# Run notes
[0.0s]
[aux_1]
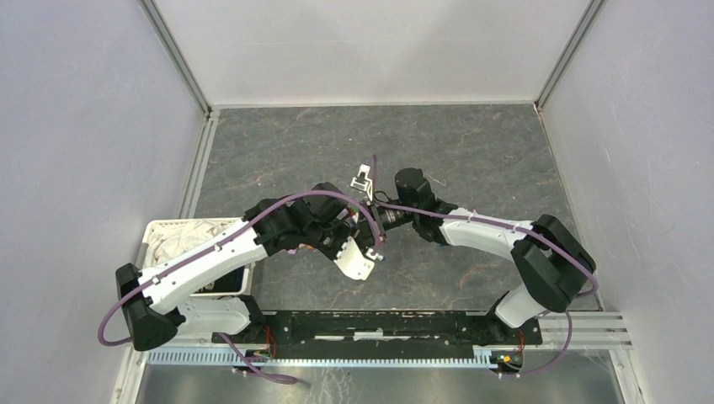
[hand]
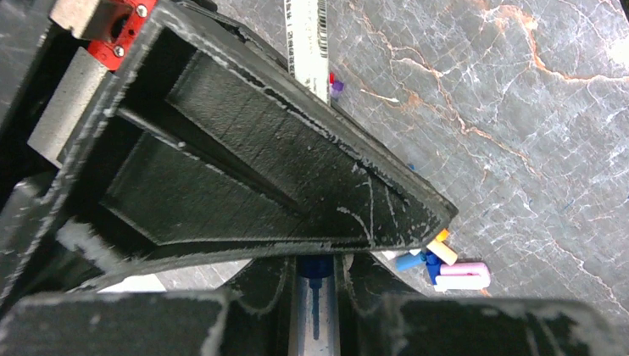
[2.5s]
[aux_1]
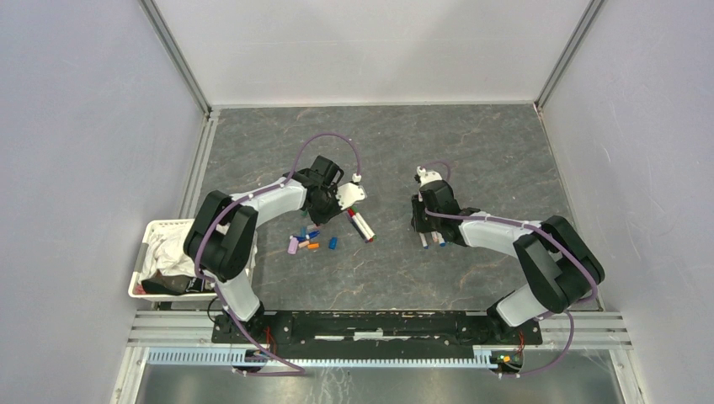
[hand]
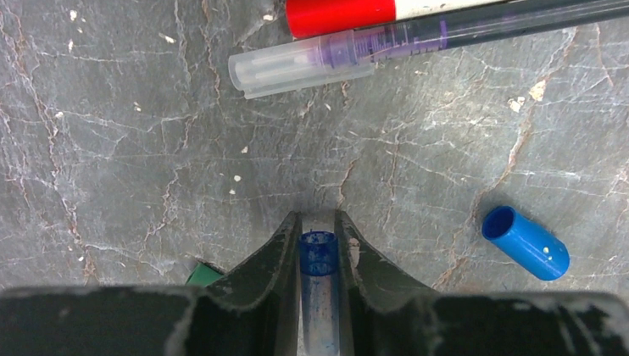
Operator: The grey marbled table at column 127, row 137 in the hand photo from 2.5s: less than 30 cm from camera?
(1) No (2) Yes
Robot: (2)
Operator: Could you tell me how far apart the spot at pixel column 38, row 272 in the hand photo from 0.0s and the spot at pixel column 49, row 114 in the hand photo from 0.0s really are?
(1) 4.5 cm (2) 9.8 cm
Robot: (1)
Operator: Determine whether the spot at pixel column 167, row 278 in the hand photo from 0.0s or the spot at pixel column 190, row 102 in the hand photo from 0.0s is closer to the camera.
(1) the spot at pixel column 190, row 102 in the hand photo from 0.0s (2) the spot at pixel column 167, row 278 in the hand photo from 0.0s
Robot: (1)
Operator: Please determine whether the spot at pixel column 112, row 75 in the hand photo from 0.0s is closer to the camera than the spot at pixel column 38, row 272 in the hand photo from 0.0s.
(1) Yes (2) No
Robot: (1)
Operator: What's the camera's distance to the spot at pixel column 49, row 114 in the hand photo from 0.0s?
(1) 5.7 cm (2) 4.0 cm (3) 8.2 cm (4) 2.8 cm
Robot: (3)
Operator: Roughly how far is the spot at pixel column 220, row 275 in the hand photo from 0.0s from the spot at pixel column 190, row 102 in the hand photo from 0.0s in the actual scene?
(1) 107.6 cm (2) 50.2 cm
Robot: (2)
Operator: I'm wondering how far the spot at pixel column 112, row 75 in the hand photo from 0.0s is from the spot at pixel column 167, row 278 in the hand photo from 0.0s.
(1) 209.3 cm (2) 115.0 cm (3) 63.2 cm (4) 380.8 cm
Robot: (3)
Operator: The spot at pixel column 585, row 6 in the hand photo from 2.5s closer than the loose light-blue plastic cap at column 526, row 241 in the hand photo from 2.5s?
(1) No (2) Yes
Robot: (2)
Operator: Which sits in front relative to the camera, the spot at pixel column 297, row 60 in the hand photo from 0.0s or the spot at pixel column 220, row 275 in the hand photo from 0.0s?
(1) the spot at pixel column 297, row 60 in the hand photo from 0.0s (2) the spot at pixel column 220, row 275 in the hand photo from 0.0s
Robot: (1)
